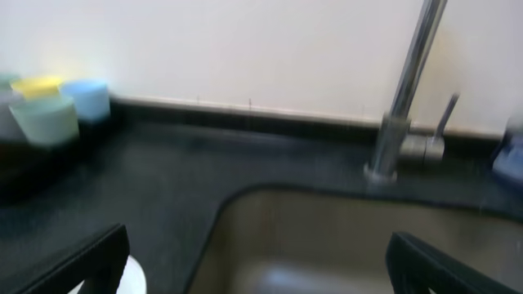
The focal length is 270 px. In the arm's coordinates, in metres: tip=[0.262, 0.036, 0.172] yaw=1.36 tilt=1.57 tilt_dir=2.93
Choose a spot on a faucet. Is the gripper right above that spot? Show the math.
Faucet: at (407, 90)
Spot straight below the gripper: below the image
Gap right in the image ≈ 0.180 m
Gap up in the image ≈ 0.262 m
Image right, in the arm's axes = (cos(yaw), sin(yaw)) = (cos(1.36), sin(1.36)) = (0.209, 0.978)
Image up, in the arm's axes = (-sin(yaw), cos(yaw)) = (-0.978, 0.209)
Move = gap right × image right + gap up × image up = 0.180 × (0.209, 0.978) + 0.262 × (-0.978, 0.209) = (-0.219, 0.231) m
New position = tip + move = (0.262, 0.036) + (-0.219, 0.231) = (0.043, 0.267) m
Distance to move = √((-0.219)² + 0.231²) = 0.318 m
Lined up (within 0.02 m)? 0.318 ≥ 0.02, so no
